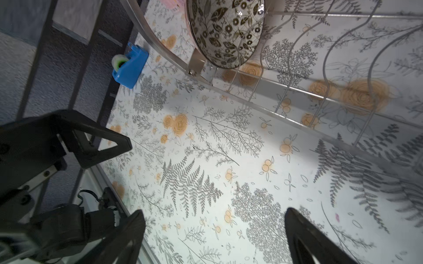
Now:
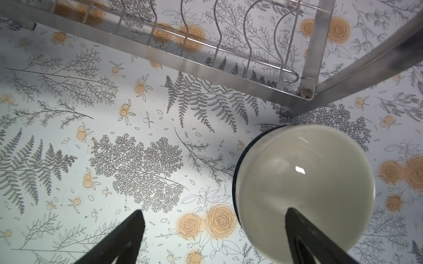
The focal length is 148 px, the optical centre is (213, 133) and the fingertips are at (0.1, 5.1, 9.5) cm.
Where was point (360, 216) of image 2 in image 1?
out of view
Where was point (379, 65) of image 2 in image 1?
out of view
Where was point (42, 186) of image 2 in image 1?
[199, 204]
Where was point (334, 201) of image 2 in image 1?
out of view
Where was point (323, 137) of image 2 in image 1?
out of view
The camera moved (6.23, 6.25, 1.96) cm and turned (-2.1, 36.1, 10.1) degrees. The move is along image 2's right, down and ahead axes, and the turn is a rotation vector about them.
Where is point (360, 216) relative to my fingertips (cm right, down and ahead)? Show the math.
Same point in image 1: out of view, so can't triangulate
Depth by eye: about 12.1 cm
Right of the camera: about 12.0 cm
Down from the camera: about 6.4 cm
Offset = (right, down, depth) - fingertips = (12.0, 6.4, 12.1) - (0.1, 5.1, 9.5) = (11.9, 1.3, 2.6) cm
Between the fingers? no
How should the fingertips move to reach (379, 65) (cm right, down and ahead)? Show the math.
Same point in image 1: out of view, so can't triangulate
Depth by eye: about 9.2 cm
Right of the camera: about 10.3 cm
Down from the camera: about -4.0 cm
Offset = (right, down, depth) - fingertips = (10.3, -4.0, 9.2) - (0.1, 5.1, 9.5) = (10.2, -9.1, -0.3) cm
Between the fingers? no
